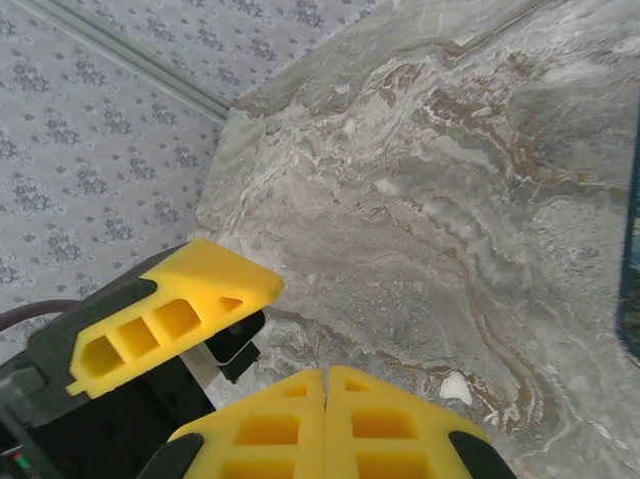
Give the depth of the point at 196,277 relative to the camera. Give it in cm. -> Approximately 11.5cm.
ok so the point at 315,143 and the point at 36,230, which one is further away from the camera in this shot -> I think the point at 36,230.
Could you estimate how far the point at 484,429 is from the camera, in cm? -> I'd say 22.4cm.
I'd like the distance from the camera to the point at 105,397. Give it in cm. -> The point at 105,397 sits about 14.2cm away.
